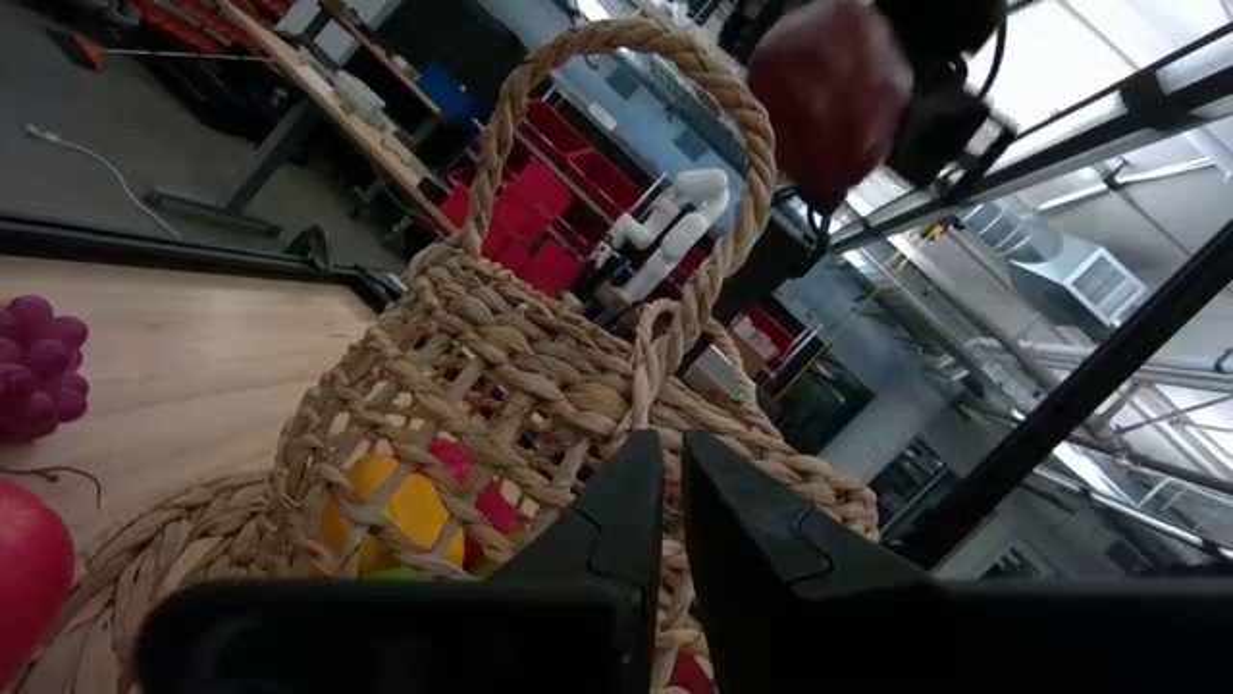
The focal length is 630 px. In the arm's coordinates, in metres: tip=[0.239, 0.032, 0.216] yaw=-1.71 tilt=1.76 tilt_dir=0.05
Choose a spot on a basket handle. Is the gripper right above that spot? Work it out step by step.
Basket handle: at (636, 35)
Where the gripper would land: below the picture
Offset right in the picture ≈ -0.088 m
Offset up in the picture ≈ 0.114 m
Picture right, in the arm's axes = (cos(yaw), sin(yaw)) = (cos(-1.71), sin(-1.71)) = (-0.139, -0.990)
Picture up, in the arm's axes = (-sin(yaw), cos(yaw)) = (0.990, -0.139)
Move = offset right * picture right + offset up * picture up = -0.088 * (-0.139, -0.990) + 0.114 * (0.990, -0.139) = (0.125, 0.071) m
Goal = tip + move = (0.239, 0.032) + (0.125, 0.071) = (0.364, 0.103) m
Length of the move = sqrt(0.125^2 + 0.071^2) = 0.144 m
Lined up (within 0.02 m)? 0.144 >= 0.02, so no
